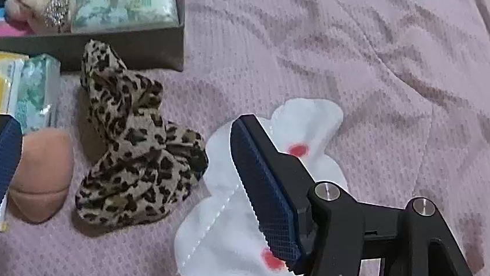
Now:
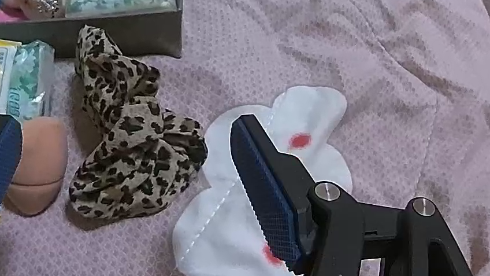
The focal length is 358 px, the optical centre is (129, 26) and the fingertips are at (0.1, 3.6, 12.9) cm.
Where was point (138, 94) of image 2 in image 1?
[142, 106]
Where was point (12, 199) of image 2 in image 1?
[19, 206]
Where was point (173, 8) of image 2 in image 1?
[175, 24]
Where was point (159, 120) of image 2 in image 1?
[162, 132]
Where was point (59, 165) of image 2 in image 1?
[65, 175]
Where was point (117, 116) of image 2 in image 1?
[121, 128]
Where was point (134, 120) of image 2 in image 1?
[138, 131]
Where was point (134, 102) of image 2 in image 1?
[138, 114]
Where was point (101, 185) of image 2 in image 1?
[106, 193]
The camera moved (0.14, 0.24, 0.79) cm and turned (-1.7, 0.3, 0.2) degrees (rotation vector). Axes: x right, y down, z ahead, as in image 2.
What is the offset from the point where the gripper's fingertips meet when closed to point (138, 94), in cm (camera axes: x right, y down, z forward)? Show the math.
In image 1: (142, 106)
Lens distortion: small
Without the rotation = (142, 106) rotated by (1.7, -0.3, -0.2) degrees = (140, 95)
Shift in x = 140 - 138 = 2 px, too small to triangulate
Estimated depth ≈ 18.4 cm
Right of the camera = (x - centre x) × depth / focal length = (138 - 129) × 18.4 / 358 = 0.5 cm
Down from the camera = (y - centre y) × depth / focal length = (94 - 26) × 18.4 / 358 = 3.5 cm
From the fingertips = (right, down, depth) - fingertips = (0.5, 3.5, 18.4) - (0.1, 3.6, 12.9) = (0.4, -0.1, 5.5) cm
Would the fingertips close on that exact spot? no
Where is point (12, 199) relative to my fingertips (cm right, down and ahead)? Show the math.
In image 1: (19, 206)
Lens distortion: too large to triangulate
Estimated depth ≈ 16.4 cm
Right of the camera ≈ -6.1 cm
Down from the camera ≈ 9.0 cm
From the fingertips = (right, down, depth) - fingertips = (-6.1, 9.0, 16.4) - (0.1, 3.6, 12.9) = (-6.2, 5.4, 3.5) cm
Would the fingertips close on that exact spot? no
